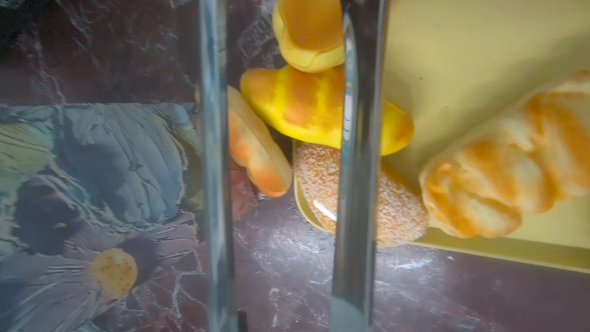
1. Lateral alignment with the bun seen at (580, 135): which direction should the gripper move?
right
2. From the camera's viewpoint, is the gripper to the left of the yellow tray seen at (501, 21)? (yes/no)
yes
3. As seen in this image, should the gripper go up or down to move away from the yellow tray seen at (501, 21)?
down
